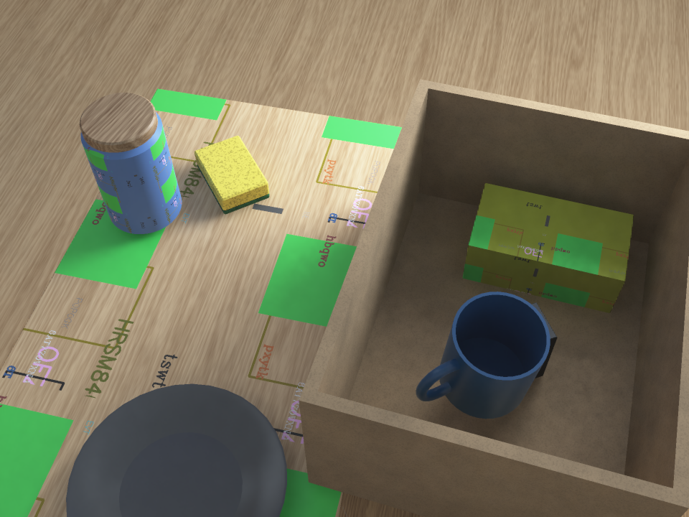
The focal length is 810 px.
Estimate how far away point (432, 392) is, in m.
0.720
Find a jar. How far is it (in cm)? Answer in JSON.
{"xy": [130, 162], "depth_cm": 87.0}
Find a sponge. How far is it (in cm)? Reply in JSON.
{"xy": [232, 174], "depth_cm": 98.9}
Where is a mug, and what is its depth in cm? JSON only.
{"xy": [494, 349], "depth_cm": 77.1}
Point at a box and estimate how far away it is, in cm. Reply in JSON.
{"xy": [549, 248], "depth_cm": 86.6}
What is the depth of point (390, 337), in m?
0.875
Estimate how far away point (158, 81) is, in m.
2.516
